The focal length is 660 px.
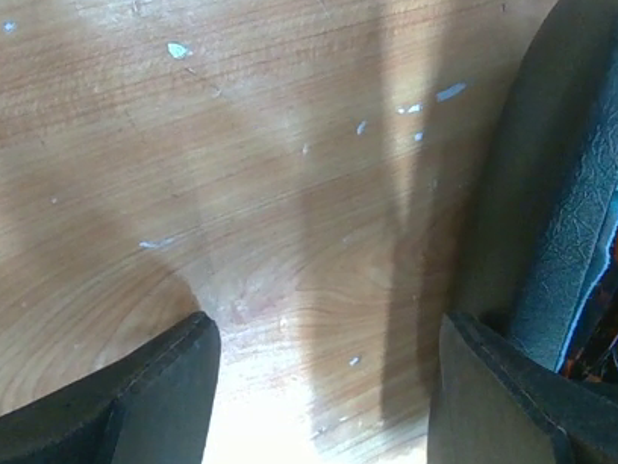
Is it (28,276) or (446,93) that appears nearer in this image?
(28,276)

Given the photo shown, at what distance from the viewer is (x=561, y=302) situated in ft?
0.44

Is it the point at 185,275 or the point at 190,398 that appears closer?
the point at 190,398

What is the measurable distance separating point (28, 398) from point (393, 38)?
0.358ft

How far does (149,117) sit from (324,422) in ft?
0.36

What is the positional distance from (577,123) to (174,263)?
0.287 feet

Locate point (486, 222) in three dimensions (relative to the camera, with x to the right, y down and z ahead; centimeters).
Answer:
(4.2, -0.2, 15.3)

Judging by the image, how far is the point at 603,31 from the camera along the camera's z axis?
0.412 feet

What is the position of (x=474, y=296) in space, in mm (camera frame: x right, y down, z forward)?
(39, 15, 152)

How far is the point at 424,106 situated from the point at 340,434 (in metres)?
0.10

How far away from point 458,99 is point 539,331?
0.06 metres

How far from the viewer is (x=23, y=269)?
0.407 ft

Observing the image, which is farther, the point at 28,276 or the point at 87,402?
the point at 28,276

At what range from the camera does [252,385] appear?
17.0cm

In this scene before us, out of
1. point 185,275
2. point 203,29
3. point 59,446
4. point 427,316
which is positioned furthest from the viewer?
point 427,316

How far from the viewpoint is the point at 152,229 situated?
0.441 feet

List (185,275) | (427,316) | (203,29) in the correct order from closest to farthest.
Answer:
(203,29), (185,275), (427,316)

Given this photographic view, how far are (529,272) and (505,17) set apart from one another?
6.5 centimetres

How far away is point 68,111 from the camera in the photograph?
0.379 ft

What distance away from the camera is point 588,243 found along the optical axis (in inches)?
5.15

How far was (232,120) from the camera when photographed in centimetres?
13.2

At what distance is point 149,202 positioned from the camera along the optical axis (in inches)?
5.18

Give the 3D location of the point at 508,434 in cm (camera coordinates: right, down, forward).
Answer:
(2.8, 2.8, 9.0)
